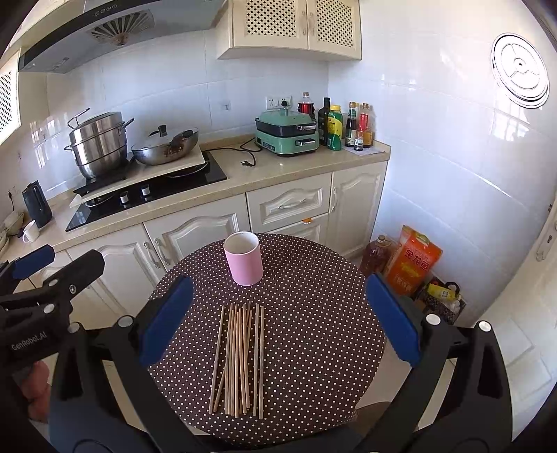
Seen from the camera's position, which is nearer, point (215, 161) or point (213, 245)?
point (213, 245)

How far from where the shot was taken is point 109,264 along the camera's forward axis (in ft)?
2.13

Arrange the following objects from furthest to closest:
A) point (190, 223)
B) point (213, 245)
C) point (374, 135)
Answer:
1. point (374, 135)
2. point (190, 223)
3. point (213, 245)

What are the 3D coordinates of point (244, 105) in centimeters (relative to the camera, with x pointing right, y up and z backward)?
(-20.8, 64.1, -113.2)

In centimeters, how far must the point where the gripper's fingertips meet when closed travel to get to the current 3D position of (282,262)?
44.0

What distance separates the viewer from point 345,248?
51.23 inches

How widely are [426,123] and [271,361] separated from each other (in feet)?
3.55

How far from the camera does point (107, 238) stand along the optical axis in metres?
0.60

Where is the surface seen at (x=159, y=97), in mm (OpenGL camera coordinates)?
(-644, 628, -893)

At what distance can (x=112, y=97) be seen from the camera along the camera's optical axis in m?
0.75

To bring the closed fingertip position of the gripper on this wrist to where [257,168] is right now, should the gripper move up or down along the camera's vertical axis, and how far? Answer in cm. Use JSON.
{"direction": "up", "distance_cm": 22.6}

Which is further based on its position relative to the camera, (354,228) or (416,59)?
(354,228)

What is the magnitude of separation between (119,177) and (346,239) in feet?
4.04

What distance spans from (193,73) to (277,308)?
1.17 metres

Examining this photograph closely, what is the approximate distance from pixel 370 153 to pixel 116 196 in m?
1.24

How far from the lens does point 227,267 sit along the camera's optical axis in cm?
54.6

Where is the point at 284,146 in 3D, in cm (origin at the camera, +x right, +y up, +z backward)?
(2.2, 30.4, -92.8)

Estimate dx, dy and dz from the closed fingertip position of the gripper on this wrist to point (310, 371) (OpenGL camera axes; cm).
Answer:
(5.5, -25.2, -18.5)

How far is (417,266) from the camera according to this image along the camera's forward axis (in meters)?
0.96

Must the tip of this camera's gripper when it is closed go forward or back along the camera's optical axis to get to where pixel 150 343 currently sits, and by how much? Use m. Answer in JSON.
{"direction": "back", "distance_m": 0.067}

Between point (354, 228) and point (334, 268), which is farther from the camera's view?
point (354, 228)

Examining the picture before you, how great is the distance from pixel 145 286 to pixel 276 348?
2.385 ft

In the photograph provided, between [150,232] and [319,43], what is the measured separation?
1.15m

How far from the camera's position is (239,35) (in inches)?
25.91

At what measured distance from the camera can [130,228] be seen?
2.081ft

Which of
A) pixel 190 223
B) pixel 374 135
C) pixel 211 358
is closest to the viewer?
pixel 211 358

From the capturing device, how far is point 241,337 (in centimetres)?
37.3
